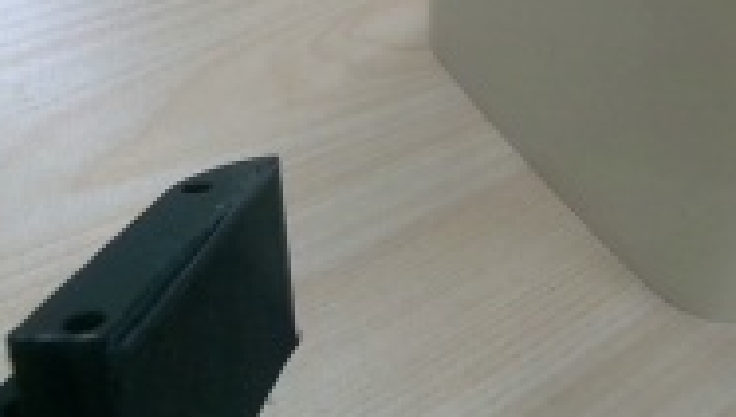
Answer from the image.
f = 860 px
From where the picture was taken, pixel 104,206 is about 9 inches away.
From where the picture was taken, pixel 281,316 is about 4 inches away.
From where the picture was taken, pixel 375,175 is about 9 inches away.
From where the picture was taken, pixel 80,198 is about 9 inches away.
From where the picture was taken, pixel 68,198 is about 9 inches away.
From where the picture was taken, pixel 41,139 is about 9 inches away.
